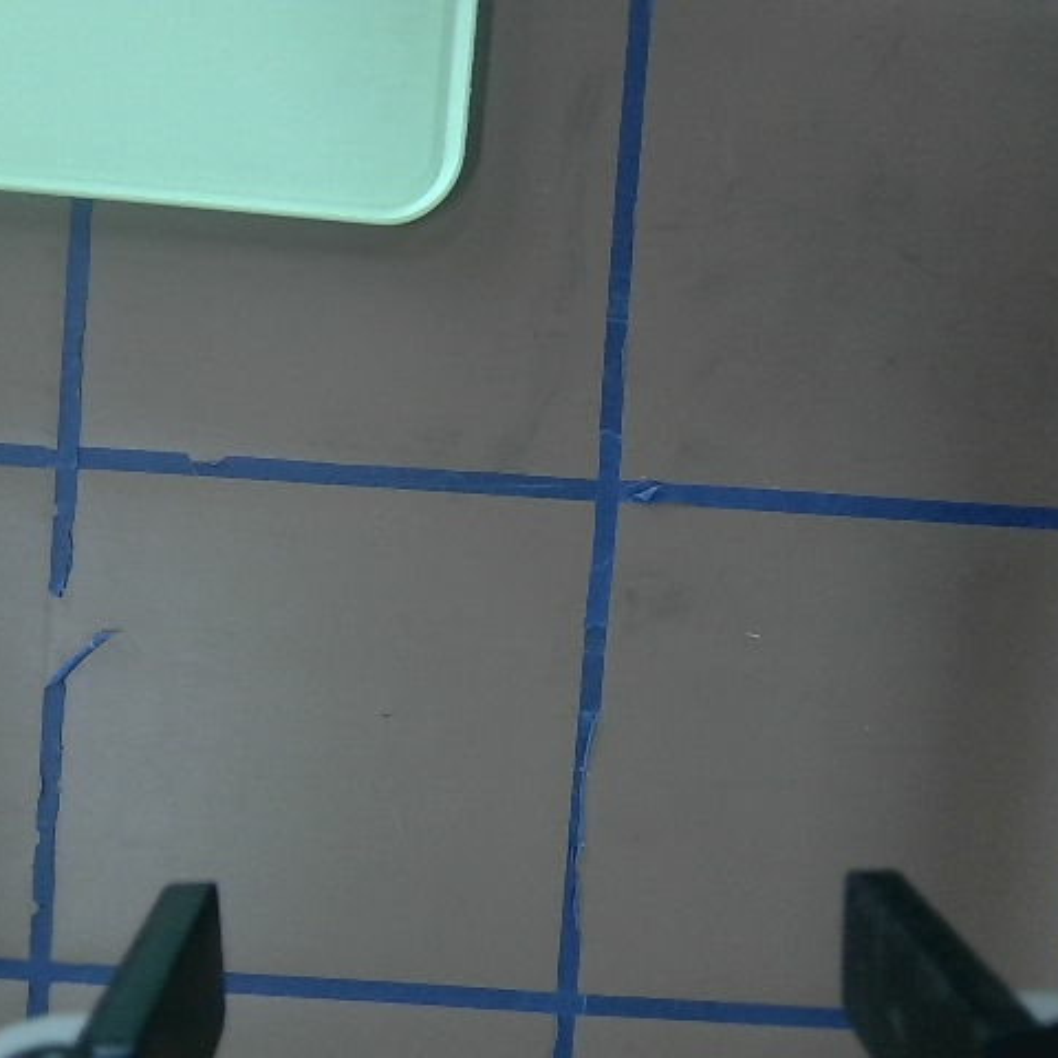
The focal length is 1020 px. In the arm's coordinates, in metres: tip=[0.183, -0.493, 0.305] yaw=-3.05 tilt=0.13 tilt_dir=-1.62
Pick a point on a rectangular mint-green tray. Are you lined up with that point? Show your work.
Rectangular mint-green tray: pixel (300, 109)
Going straight down, the gripper lands at: (472, 673)
Gap right in the image ≈ -0.070 m
Gap up in the image ≈ 0.252 m
Image right, in the arm's axes = (cos(yaw), sin(yaw)) = (cos(-3.05), sin(-3.05)) = (-0.996, -0.091)
Image up, in the arm's axes = (-sin(yaw), cos(yaw)) = (0.091, -0.996)
Move = gap right × image right + gap up × image up = -0.070 × (-0.996, -0.091) + 0.252 × (0.091, -0.996) = (0.093, -0.245) m
New position = tip + move = (0.183, -0.493) + (0.093, -0.245) = (0.276, -0.738) m
Distance to move = √(0.093² + (-0.245)²) = 0.262 m
Lined up (within 0.02 m)? 0.262 ≥ 0.02, so no
